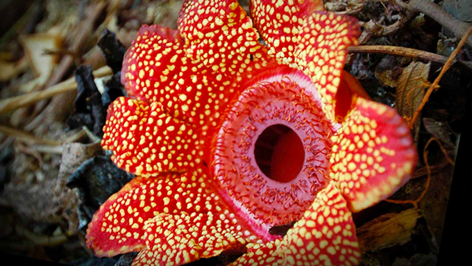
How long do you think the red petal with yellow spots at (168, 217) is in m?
0.104 m
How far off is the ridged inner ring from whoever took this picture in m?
0.372 m
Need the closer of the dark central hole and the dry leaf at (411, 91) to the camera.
the dry leaf
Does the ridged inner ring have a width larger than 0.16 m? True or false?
false
